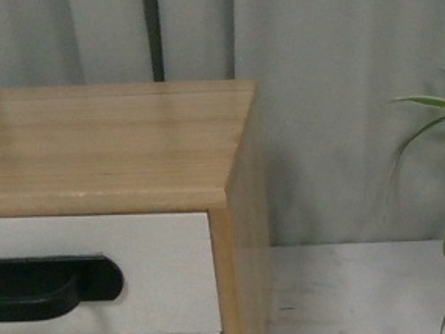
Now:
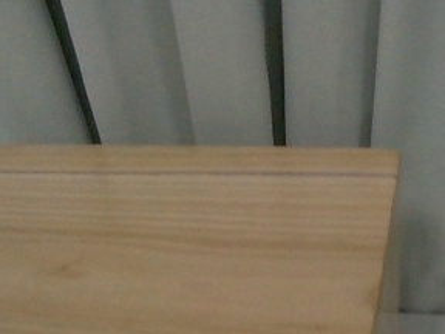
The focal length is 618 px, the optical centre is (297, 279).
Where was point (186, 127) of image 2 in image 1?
[77, 80]
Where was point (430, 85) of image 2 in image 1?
[277, 36]
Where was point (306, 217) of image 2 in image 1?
[184, 110]
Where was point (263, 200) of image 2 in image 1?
[149, 105]
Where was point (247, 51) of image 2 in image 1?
[129, 8]
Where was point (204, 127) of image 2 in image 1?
[94, 77]
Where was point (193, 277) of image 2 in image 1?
[98, 139]
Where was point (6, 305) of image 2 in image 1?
out of view
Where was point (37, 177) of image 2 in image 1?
out of view
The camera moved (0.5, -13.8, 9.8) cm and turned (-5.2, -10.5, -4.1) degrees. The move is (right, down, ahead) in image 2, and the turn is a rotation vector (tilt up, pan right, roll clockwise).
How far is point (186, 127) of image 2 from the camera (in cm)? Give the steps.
Match in image 1: (77, 80)
Lens distortion: small
Without the rotation = (77, 80) rotated by (5.2, 10.5, 4.1) degrees = (209, 15)
Shift in y = 15 - 127 = -112 px
Pixels from centre = 15 - 279 = -264 px
Depth = (focal length * move down - pixels from centre * move ahead) / shift = (618 * (-13.8) - (-264) * 9.8) / (-112) = (-8528.4 - (-2587.2)) / (-112) = -5941.2 / (-112) = 53.0 cm
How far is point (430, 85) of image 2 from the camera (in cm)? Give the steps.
Match in image 1: (277, 36)
Lens distortion: small
Without the rotation = (277, 36) rotated by (5.2, 10.5, 4.1) degrees = (413, -32)
Shift in y = -32 - 85 = -117 px
Pixels from centre = -32 - 279 = -311 px
Depth = (focal length * move down - pixels from centre * move ahead) / shift = (618 * (-13.8) - (-311) * 9.8) / (-117) = (-8528.4 - (-3047.8)) / (-117) = -5480.6 / (-117) = 46.8 cm
